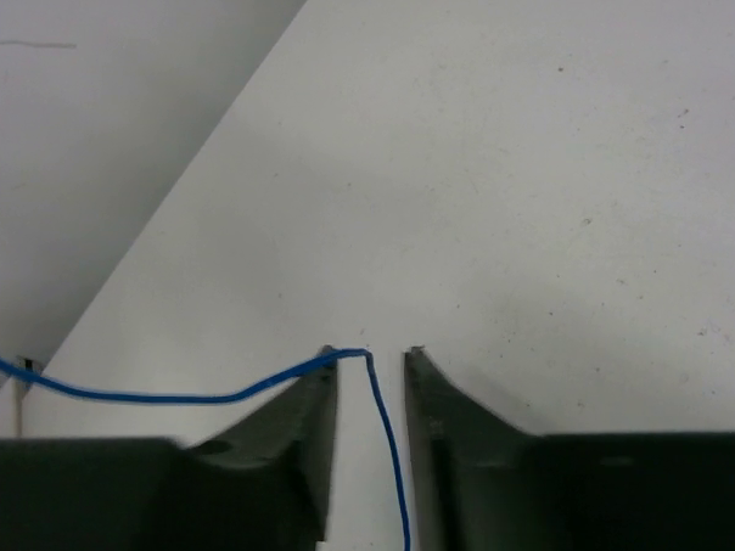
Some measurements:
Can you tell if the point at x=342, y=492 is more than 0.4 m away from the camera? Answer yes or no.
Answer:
No
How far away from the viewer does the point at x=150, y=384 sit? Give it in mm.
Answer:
391 mm
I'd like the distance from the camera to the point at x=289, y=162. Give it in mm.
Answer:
402 mm
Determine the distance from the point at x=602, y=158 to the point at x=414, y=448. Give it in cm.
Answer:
18 cm
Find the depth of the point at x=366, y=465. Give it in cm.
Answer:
23 cm
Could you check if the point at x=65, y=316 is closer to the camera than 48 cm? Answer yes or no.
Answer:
No
